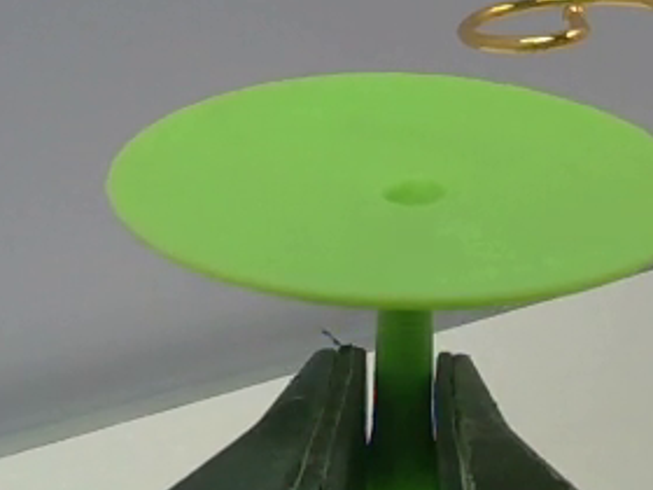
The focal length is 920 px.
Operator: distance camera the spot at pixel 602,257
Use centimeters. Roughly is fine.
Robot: ~11 centimeters
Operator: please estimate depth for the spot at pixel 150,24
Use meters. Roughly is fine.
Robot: ~0.51 meters
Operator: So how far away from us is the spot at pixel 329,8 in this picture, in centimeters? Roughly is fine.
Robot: ~54 centimeters
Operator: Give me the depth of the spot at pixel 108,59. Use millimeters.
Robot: ~513 millimeters
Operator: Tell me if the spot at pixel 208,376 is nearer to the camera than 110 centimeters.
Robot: yes
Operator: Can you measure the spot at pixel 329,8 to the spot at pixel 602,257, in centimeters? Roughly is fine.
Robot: ~46 centimeters
